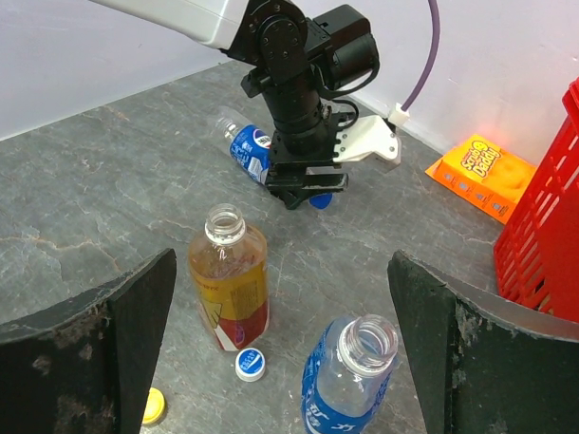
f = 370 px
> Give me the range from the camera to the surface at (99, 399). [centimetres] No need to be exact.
Around 9 cm.
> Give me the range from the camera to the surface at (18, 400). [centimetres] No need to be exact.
Around 6 cm.
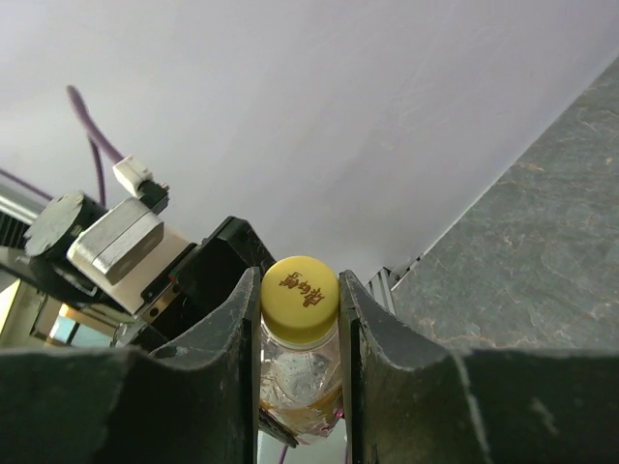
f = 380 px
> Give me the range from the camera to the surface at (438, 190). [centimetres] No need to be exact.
Around 72 cm.
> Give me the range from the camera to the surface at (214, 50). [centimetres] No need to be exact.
Around 61 cm.
